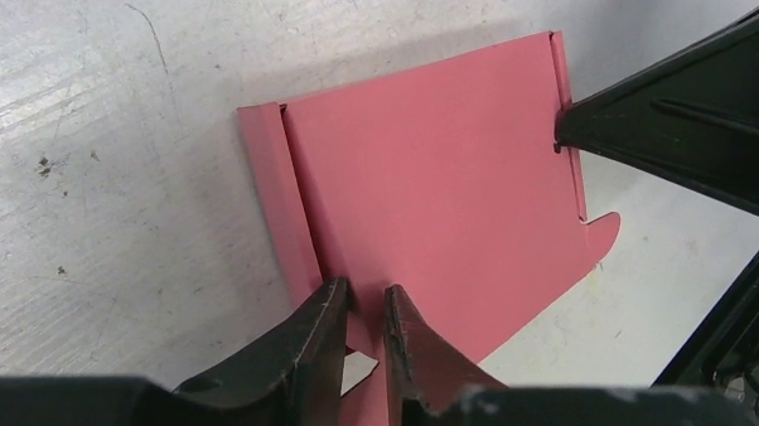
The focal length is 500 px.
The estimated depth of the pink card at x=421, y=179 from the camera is 161 mm.
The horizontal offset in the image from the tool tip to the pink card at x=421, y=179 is 18 mm to the right.
